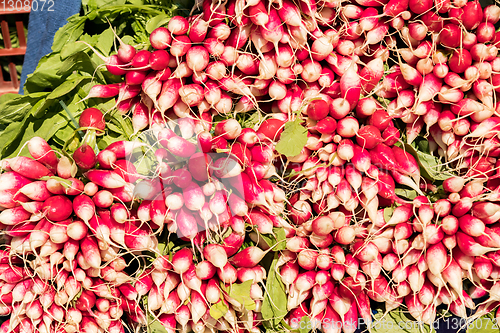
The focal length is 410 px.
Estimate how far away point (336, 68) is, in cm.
47.4
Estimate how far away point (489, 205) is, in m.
0.43
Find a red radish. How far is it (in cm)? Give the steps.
Pixel: (105, 178)
Edge pixels: (85, 173), (126, 183)
Apparent span = sqrt((126 - 85)^2 + (183 - 173)^2) = 42 px
Actual span: about 4.3 cm
Depth = focal length * actual span / apparent span = 410 * 4.3 / 42 = 42.0 cm
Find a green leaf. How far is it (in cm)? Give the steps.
Pixel: (274, 298)
Edge pixels: (273, 328), (275, 253)
Apparent span = sqrt((275 - 273)^2 + (328 - 253)^2) = 75 px
Actual span: about 8.7 cm
Depth = focal length * actual span / apparent span = 410 * 8.7 / 75 = 47.6 cm
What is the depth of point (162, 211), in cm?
43.1
